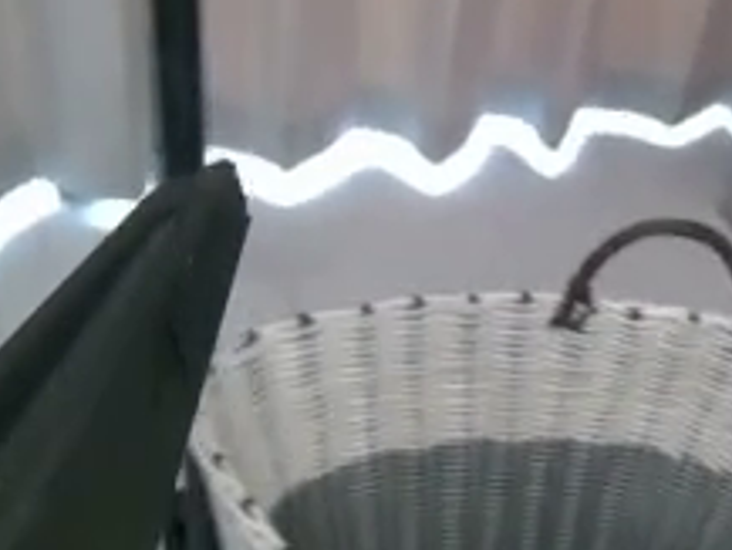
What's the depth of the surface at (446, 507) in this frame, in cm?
89.3 cm
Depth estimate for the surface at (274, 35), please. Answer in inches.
54.4 in
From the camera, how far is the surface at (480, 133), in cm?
160.2 cm
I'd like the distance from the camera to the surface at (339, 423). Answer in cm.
80.7 cm
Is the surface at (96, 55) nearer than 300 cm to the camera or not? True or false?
true
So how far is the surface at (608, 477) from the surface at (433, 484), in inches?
5.6 in
